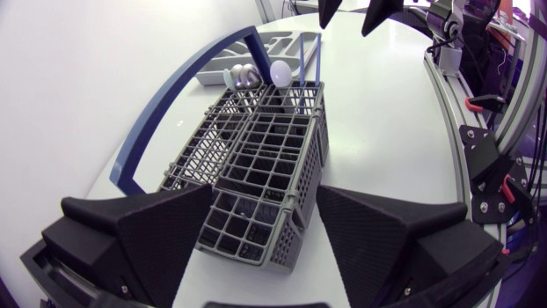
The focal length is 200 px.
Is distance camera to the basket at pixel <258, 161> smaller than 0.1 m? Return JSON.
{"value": false}
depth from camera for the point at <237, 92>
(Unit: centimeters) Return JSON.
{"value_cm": 26.5}
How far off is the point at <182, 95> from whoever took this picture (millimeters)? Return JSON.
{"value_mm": 599}
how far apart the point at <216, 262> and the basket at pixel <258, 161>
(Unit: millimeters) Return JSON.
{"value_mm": 174}
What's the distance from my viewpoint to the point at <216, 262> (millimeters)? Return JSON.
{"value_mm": 248}
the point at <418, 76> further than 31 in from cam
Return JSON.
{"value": false}
